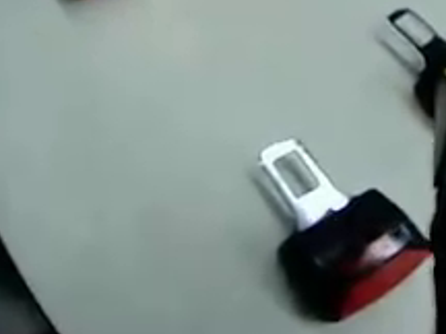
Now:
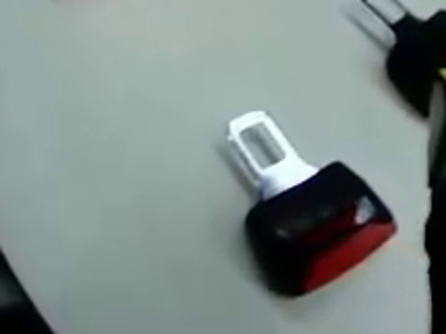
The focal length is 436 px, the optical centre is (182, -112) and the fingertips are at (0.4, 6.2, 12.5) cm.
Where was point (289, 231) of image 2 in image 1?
[325, 260]
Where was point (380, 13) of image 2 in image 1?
[410, 36]
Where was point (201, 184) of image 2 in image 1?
[231, 213]
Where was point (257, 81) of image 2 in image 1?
[285, 105]
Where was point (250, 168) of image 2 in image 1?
[285, 197]
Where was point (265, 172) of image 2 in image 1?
[299, 201]
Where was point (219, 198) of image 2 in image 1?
[252, 228]
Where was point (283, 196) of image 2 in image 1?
[319, 226]
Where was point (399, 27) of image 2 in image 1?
[428, 51]
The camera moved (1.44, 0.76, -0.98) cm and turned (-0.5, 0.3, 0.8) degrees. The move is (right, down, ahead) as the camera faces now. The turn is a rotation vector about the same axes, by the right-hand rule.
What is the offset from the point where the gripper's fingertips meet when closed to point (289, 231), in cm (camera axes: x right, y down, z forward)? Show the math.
Same point in image 1: (325, 260)
Lens distortion: too large to triangulate
Estimated depth ≈ 11.6 cm
Right of the camera ≈ 3.8 cm
Down from the camera ≈ 12.2 cm
Offset = (right, down, depth) - fingertips = (3.8, 12.2, 11.6) - (0.4, 6.2, 12.5) = (3.4, 6.0, -0.9) cm
Would the fingertips close on that exact spot? no
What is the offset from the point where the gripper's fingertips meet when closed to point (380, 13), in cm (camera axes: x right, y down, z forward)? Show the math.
Same point in image 1: (410, 36)
Lens distortion: too large to triangulate
Estimated depth ≈ 21.9 cm
Right of the camera ≈ 11.1 cm
Down from the camera ≈ 7.0 cm
Offset = (right, down, depth) - fingertips = (11.1, 7.0, 21.9) - (0.4, 6.2, 12.5) = (10.7, 0.8, 9.4) cm
Would the fingertips close on that exact spot? no
